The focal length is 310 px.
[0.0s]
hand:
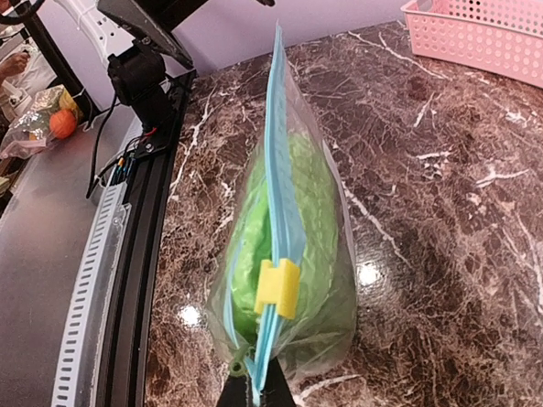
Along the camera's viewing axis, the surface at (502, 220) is 23.4 centimeters out.
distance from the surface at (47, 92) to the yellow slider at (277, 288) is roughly 87.2 centimeters
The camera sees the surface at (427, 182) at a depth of 28.8 centimeters.
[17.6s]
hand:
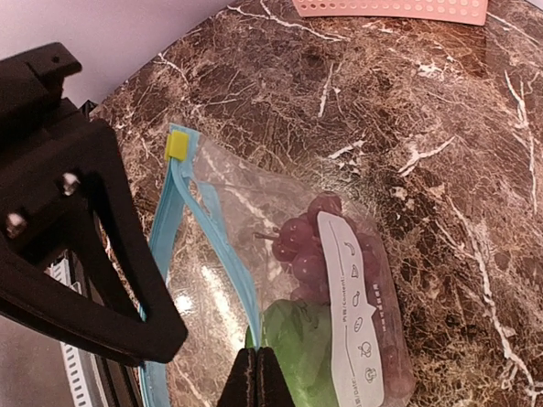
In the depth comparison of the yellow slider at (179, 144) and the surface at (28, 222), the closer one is the surface at (28, 222).
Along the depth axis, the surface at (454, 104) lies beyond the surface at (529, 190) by 5.9 centimeters.
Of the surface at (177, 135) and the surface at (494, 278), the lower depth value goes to the surface at (177, 135).
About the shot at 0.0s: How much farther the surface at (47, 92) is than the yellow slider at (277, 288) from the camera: 56.3 centimeters.
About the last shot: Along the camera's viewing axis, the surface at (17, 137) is 7.0 centimeters out.
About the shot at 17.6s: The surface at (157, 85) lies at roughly 48.4 centimeters from the camera.
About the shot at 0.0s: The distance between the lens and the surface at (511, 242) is 21.8 centimeters.
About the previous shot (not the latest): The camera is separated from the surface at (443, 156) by 30.1 centimeters.
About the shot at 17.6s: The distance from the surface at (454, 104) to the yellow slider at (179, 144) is 28.3 centimeters.
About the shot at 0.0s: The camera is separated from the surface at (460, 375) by 17.2 centimeters.
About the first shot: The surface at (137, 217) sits 38.2 centimeters from the camera.
